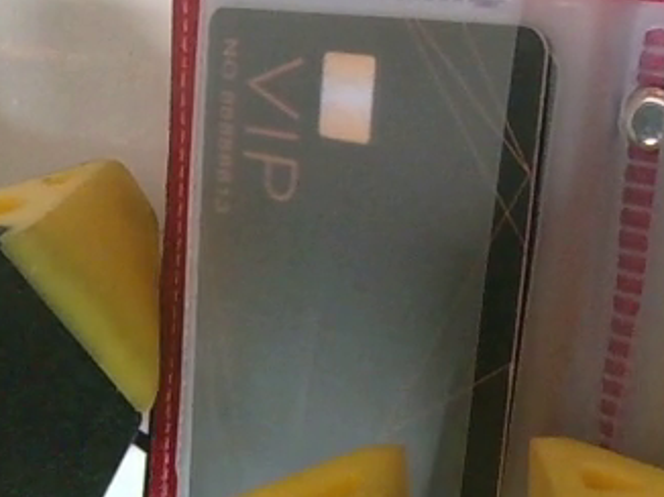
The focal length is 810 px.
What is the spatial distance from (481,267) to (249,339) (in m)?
0.041

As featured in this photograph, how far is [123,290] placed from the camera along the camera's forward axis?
0.125m

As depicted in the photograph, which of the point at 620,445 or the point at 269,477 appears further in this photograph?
the point at 269,477

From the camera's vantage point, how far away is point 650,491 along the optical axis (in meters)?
0.074

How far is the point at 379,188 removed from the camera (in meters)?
0.101

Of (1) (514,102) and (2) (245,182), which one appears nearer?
(1) (514,102)

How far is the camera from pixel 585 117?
8.3cm

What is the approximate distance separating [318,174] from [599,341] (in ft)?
0.139

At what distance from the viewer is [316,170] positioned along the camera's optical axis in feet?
0.352

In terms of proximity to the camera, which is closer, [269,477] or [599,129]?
[599,129]

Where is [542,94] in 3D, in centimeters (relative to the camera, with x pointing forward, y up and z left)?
(8.5, 1.7, -2.3)

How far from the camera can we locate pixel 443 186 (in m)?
0.095

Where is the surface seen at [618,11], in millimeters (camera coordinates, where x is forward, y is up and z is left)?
(79, 25, -30)

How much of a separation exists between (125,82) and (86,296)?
5.2 centimetres

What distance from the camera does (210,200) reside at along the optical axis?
0.122 meters

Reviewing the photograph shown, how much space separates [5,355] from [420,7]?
0.224ft

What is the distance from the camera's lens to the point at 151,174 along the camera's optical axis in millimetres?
150
